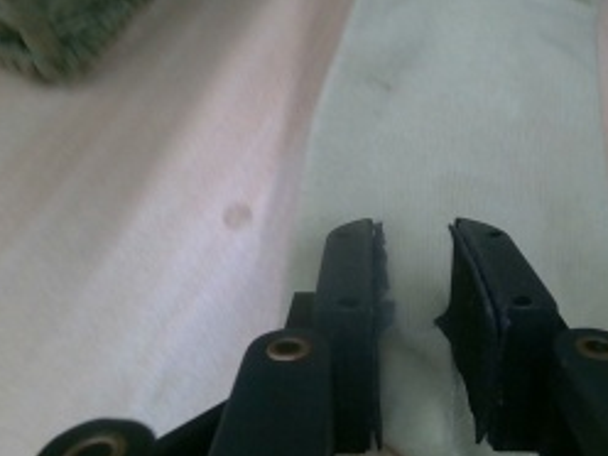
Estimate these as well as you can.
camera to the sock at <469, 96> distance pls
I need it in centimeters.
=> 13.1cm
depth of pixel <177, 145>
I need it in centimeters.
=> 12.9cm
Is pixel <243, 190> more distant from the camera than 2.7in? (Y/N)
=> Y
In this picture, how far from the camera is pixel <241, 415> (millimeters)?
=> 57mm
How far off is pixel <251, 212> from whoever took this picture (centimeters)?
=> 12.2cm
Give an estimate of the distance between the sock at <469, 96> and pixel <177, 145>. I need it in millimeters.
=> 72mm
